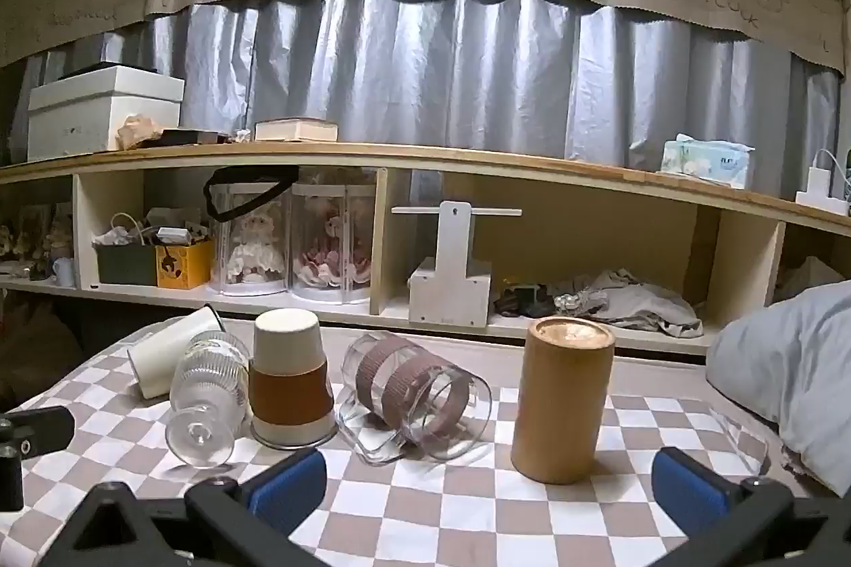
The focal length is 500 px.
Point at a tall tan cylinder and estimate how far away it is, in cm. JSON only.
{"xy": [560, 399], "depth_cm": 36.9}
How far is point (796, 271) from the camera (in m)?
0.956
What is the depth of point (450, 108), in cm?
103.0
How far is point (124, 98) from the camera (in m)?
0.731
